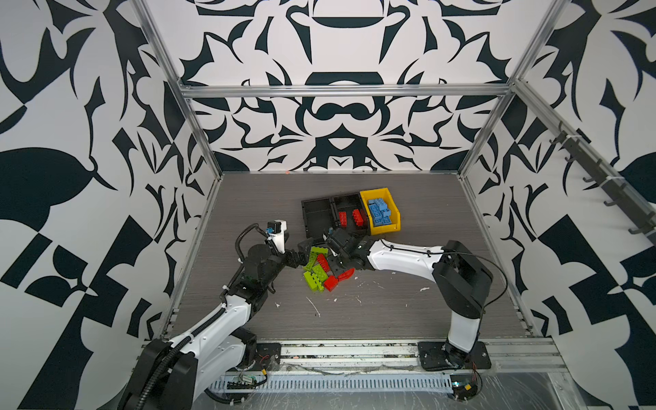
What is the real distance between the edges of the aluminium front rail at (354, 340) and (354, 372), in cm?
8.0
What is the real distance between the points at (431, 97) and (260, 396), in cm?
113.0
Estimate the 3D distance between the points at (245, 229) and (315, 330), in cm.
43.0
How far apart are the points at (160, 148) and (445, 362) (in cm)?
111.1
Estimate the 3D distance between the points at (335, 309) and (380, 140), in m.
0.72
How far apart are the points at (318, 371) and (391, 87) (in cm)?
97.4
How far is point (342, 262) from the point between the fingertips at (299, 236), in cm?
16.6
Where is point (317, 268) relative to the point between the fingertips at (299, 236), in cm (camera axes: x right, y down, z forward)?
5.4, 12.6, 9.6
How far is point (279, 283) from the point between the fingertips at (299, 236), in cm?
20.1
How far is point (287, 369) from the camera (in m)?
0.73
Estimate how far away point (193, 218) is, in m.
1.07
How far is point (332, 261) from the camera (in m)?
0.81
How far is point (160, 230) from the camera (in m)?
0.87
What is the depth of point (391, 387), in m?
0.71
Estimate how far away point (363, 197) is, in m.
1.05
